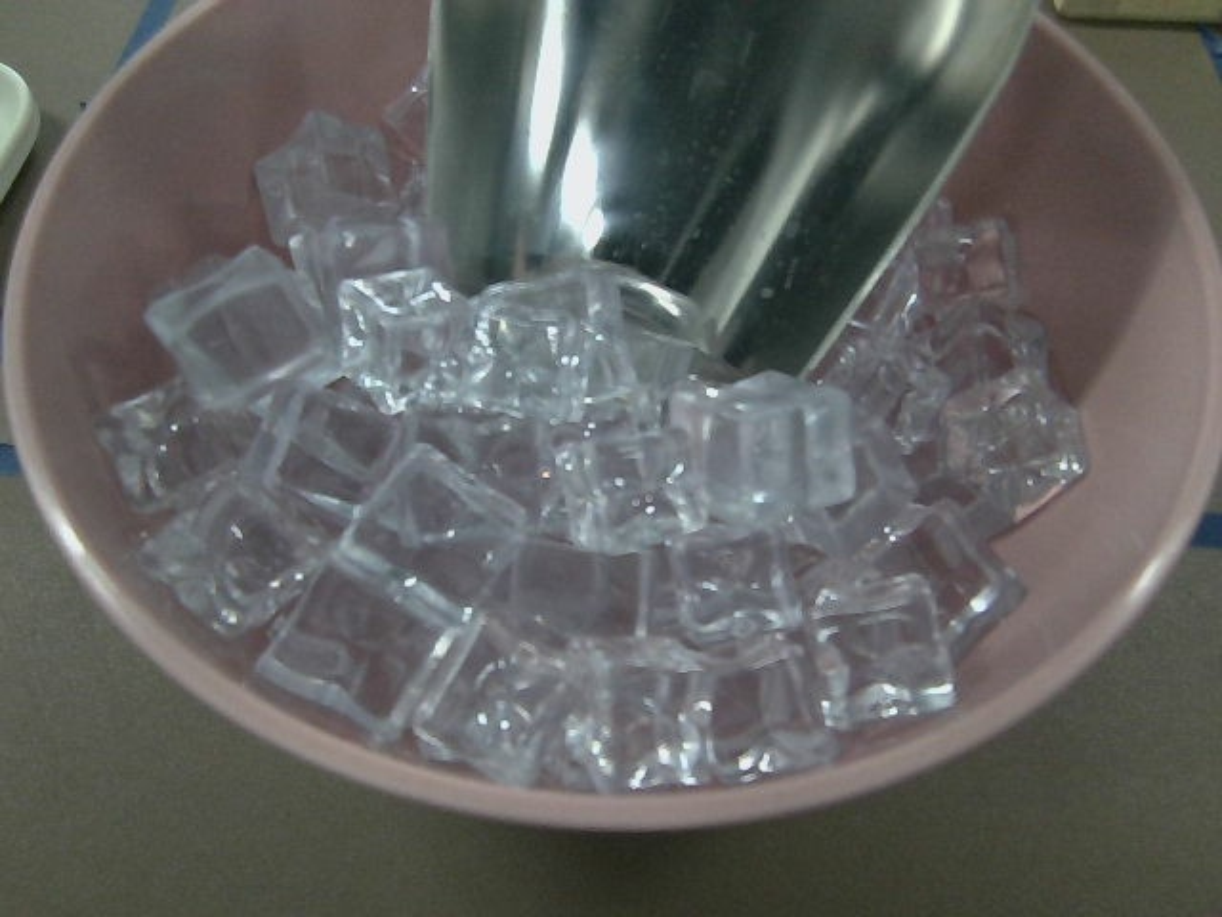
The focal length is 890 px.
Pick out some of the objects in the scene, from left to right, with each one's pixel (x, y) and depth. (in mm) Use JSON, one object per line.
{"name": "white plate", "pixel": [20, 117], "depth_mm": 289}
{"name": "clear ice cube", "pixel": [251, 323], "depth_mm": 174}
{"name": "clear ice cube", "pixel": [329, 167], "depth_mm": 204}
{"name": "clear ice cube", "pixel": [1011, 436], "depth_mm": 177}
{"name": "pink bowl", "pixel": [1121, 270], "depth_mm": 171}

